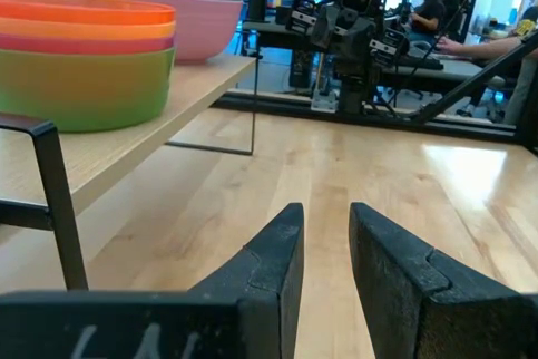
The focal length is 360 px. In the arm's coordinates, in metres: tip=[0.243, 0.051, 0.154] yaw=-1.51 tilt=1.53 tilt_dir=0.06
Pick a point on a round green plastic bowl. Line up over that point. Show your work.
Round green plastic bowl: at (91, 91)
Going straight down, the gripper lands: below the picture
Gap right in the picture ≈ -0.126 m
Gap up in the picture ≈ 0.105 m
Picture right, in the arm's axes = (cos(yaw), sin(yaw)) = (cos(-1.51), sin(-1.51)) = (0.061, -0.998)
Picture up, in the arm's axes = (-sin(yaw), cos(yaw)) = (0.998, 0.061)
Move = gap right × picture right + gap up × picture up = -0.126 × (0.061, -0.998) + 0.105 × (0.998, 0.061) = (0.097, 0.132) m
Goal = tip + move = (0.243, 0.051) + (0.097, 0.132) = (0.340, 0.183) m
Distance to move = √(0.097² + 0.132²) = 0.164 m
Already lined up (within 0.02 m)? 0.164 ≥ 0.02, so no
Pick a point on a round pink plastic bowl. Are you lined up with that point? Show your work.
Round pink plastic bowl: at (208, 17)
Going straight down, the gripper lands: below the picture
Gap right in the picture ≈ -0.108 m
Gap up in the picture ≈ 0.314 m
Picture right, in the arm's axes = (cos(yaw), sin(yaw)) = (cos(-1.51), sin(-1.51)) = (0.061, -0.998)
Picture up, in the arm's axes = (-sin(yaw), cos(yaw)) = (0.998, 0.061)
Move = gap right × picture right + gap up × picture up = -0.108 × (0.061, -0.998) + 0.314 × (0.998, 0.061) = (0.307, 0.127) m
Goal = tip + move = (0.243, 0.051) + (0.307, 0.127) = (0.550, 0.178) m
Distance to move = √(0.307² + 0.127²) = 0.332 m
Lined up (within 0.02 m)? 0.332 ≥ 0.02, so no
